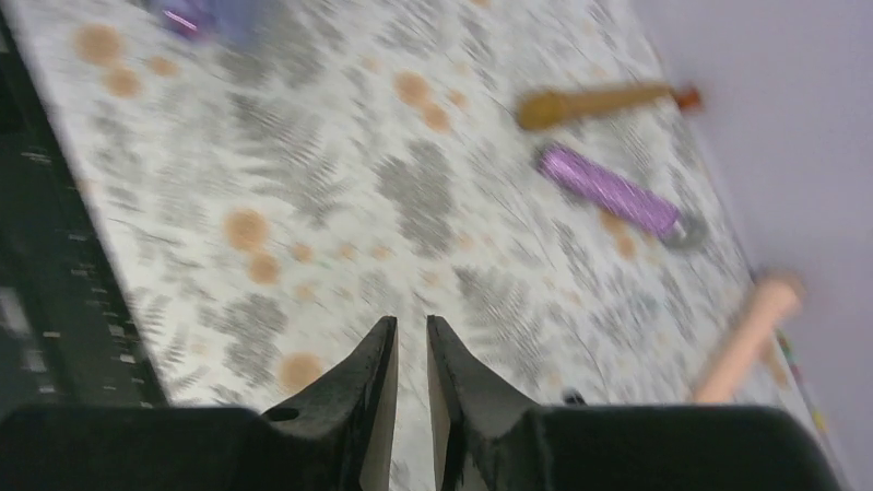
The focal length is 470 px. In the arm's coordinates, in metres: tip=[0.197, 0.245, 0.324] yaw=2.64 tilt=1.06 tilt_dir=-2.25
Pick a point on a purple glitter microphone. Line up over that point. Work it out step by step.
Purple glitter microphone: pixel (565, 166)
Spot straight below the gripper: (313, 339)
Offset right in the picture ≈ 0.267 m
Offset up in the picture ≈ 0.192 m
Picture right, in the arm's axes = (cos(yaw), sin(yaw)) = (cos(2.64), sin(2.64)) = (-0.877, 0.481)
Picture up, in the arm's axes = (-sin(yaw), cos(yaw)) = (-0.481, -0.877)
Move = offset right * picture right + offset up * picture up = 0.267 * (-0.877, 0.481) + 0.192 * (-0.481, -0.877) = (-0.327, -0.040) m
New position = tip + move = (0.197, 0.245) + (-0.327, -0.040) = (-0.130, 0.205) m
Distance to move = sqrt((-0.327)^2 + (-0.040)^2) = 0.329 m
Lined up before moving (within 0.02 m)? 0.329 >= 0.02, so no
